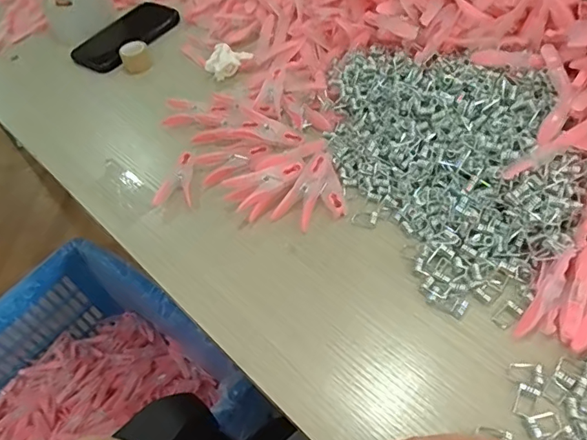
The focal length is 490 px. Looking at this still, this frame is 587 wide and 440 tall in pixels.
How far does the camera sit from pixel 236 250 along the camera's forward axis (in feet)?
1.443

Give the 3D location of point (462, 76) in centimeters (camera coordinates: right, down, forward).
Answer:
(16.4, -14.0, 47.8)

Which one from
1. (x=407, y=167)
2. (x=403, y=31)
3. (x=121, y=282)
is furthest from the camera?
(x=121, y=282)

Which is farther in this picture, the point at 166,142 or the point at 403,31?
the point at 166,142

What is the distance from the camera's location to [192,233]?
1.520 feet

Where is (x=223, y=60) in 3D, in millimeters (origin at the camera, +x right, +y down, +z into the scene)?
(-85, -193, 604)

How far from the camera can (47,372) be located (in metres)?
0.920

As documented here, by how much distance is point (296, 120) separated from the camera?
1.753 feet

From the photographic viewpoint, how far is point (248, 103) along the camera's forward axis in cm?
55.5

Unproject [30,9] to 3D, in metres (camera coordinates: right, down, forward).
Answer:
(-0.415, -0.332, 0.804)

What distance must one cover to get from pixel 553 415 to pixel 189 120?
17.62 inches

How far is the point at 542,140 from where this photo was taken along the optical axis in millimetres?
401

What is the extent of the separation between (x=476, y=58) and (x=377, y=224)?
196 millimetres

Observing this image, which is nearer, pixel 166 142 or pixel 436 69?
pixel 436 69

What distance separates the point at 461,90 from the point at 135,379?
0.742 metres

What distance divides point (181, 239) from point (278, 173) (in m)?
0.109

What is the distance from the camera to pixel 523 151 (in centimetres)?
40.0

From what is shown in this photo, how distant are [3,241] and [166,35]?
39.12 inches

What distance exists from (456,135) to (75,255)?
743 millimetres

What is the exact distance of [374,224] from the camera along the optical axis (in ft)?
1.454

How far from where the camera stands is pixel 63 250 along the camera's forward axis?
913 mm

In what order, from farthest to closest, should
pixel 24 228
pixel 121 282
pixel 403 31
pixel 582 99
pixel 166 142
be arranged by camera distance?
pixel 24 228
pixel 121 282
pixel 166 142
pixel 403 31
pixel 582 99

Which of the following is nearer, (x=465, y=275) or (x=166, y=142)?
(x=465, y=275)
